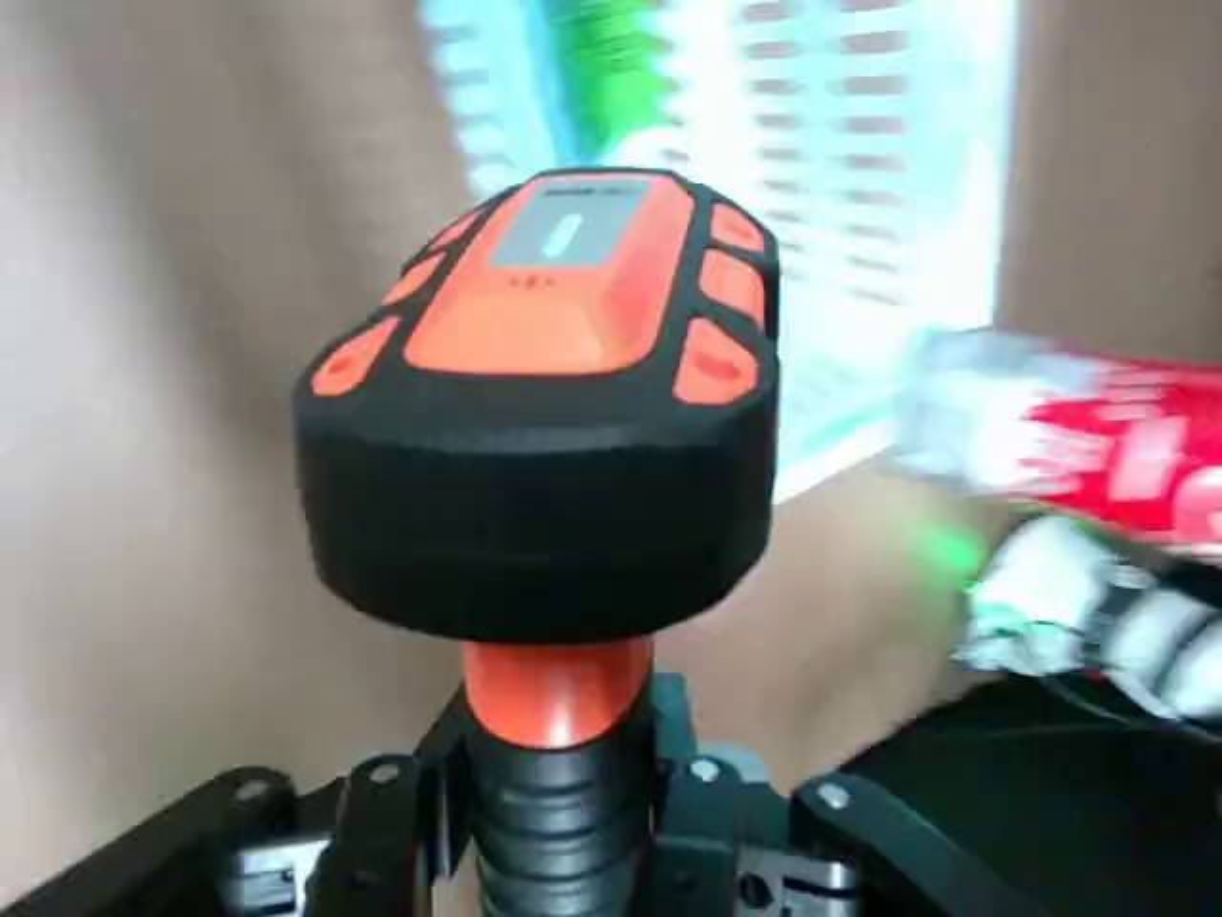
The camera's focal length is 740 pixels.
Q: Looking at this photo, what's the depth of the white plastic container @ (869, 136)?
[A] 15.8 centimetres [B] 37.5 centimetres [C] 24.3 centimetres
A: [B] 37.5 centimetres
